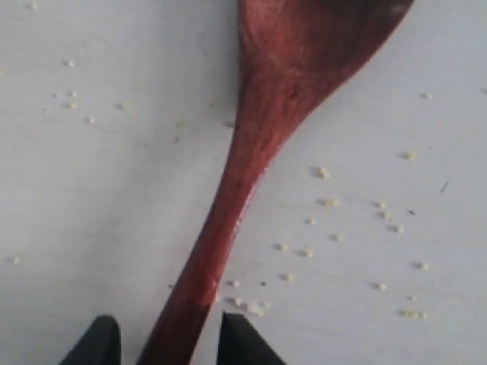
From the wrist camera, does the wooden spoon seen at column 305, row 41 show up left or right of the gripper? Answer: right
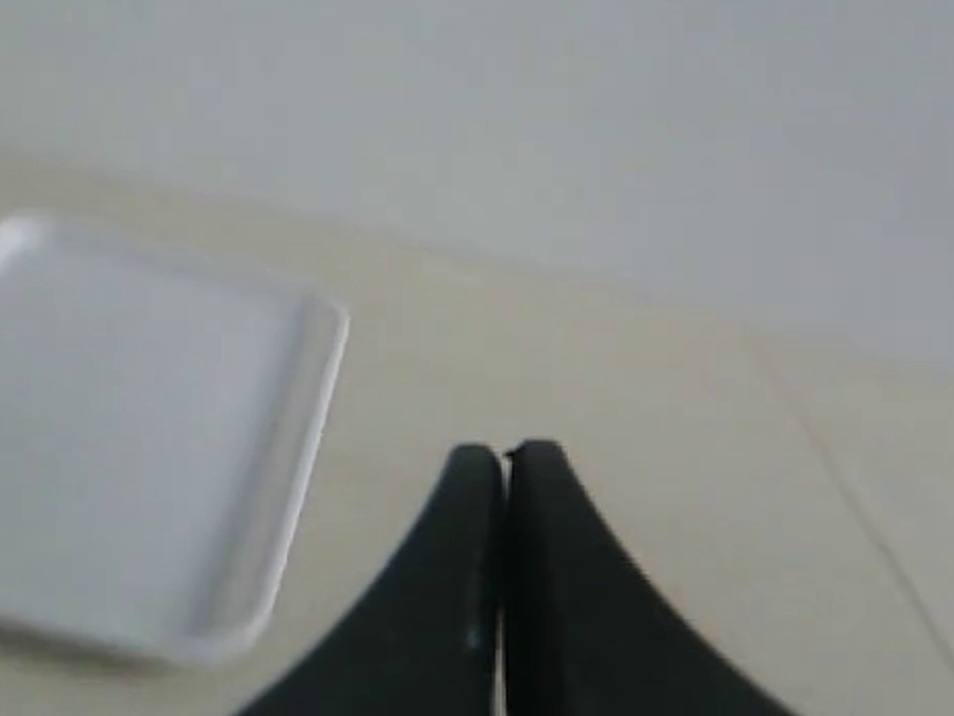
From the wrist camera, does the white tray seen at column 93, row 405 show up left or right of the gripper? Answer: left
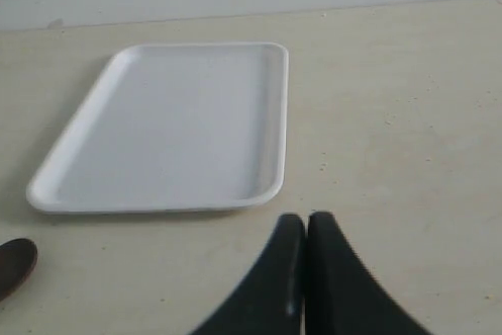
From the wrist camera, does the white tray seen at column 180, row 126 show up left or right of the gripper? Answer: left
